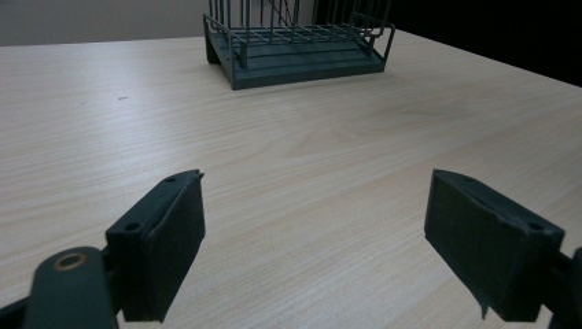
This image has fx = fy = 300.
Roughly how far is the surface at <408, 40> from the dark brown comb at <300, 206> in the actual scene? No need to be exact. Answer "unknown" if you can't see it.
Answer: unknown
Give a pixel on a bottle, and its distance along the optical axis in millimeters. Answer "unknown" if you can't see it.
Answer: unknown
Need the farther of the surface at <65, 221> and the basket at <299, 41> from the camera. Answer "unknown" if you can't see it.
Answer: The basket at <299, 41>, by depth.
